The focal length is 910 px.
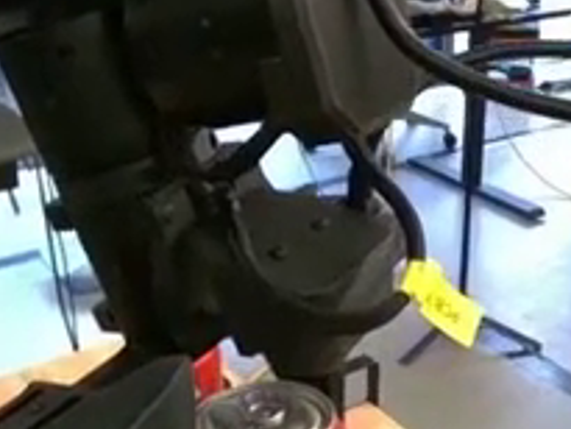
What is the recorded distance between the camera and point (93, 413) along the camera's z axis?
0.290 ft

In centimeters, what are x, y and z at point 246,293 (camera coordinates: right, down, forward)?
(-1.2, 2.6, 29.5)

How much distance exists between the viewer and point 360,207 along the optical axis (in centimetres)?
29.9

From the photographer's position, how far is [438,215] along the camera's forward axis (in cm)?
335.5

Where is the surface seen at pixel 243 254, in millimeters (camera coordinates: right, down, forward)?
(-12, 13, 294)

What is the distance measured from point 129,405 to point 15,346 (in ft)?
8.763

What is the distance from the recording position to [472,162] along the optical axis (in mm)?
3333

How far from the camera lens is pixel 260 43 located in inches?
9.88

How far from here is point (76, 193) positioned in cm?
30.2

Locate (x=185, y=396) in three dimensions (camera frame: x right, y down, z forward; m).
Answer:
(-0.011, 0.020, 0.101)

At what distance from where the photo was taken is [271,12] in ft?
0.797

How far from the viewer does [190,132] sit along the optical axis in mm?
300

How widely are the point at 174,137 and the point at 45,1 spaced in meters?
0.056

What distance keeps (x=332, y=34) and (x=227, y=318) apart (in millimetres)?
109

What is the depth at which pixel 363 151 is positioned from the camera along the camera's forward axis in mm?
267
